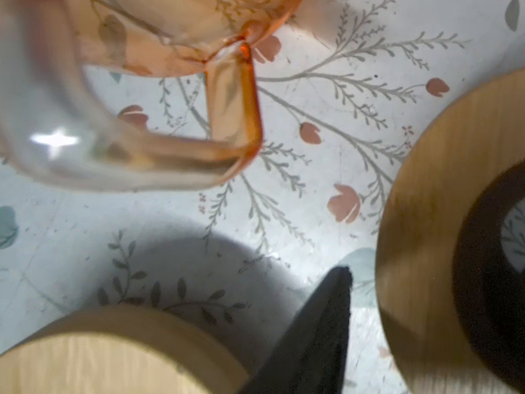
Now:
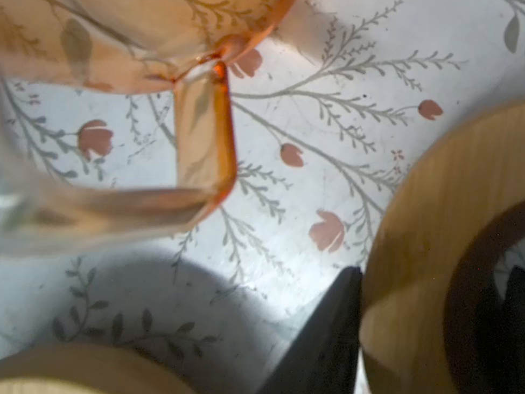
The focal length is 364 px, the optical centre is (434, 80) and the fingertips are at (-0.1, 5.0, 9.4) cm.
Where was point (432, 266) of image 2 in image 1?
[440, 226]
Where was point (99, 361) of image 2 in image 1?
[143, 319]
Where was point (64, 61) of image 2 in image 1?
[104, 46]
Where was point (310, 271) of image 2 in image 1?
[329, 241]
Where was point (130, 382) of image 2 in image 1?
[170, 338]
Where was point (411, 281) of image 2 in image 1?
[420, 241]
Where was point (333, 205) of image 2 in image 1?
[349, 179]
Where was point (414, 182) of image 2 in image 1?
[419, 150]
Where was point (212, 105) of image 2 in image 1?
[240, 82]
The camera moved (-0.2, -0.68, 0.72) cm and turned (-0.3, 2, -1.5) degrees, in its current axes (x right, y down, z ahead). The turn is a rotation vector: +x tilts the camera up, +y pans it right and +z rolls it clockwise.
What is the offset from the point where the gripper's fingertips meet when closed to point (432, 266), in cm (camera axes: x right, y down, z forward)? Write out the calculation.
Match in image 1: (440, 226)
Lens distortion: small
With the camera's turn undone = (440, 226) rotated by (0.3, -2, 1.5) degrees = (424, 224)
Parallax in y = 224 - 266 = -42 px
Pixels from centre = 224 - 80 = 144 px
Depth = (focal length * move down - pixels from centre * move ahead) / parallax = (364 * (-0.68) - 144 * 0.72) / (-42) = (-247.52 - 103.68) / (-42) = -351.2 / (-42) = 8.4 cm
Right of the camera ≈ 0.0 cm
Down from the camera ≈ 4.0 cm
From the fingertips = (right, down, depth) - fingertips = (0.0, 4.0, 8.4) - (-0.1, 5.0, 9.4) = (0.1, -1.0, -1.0) cm
Between the fingers? maybe
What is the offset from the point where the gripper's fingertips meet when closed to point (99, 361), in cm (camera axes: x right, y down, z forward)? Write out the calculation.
Match in image 1: (143, 319)
Lens distortion: small
With the camera's turn undone = (143, 319) rotated by (0.3, -2, 1.5) degrees = (116, 315)
Parallax in y = 315 - 361 = -46 px
Pixels from centre = 315 - 80 = 235 px
Depth = (focal length * move down - pixels from centre * move ahead) / parallax = (364 * (-0.68) - 235 * 0.72) / (-46) = (-247.52 - 169.2) / (-46) = -416.72 / (-46) = 9.1 cm
Right of the camera ≈ -8.4 cm
Down from the camera ≈ 6.6 cm
From the fingertips = (right, down, depth) - fingertips = (-8.4, 6.6, 9.1) - (-0.1, 5.0, 9.4) = (-8.3, 1.6, -0.3) cm
Between the fingers? no
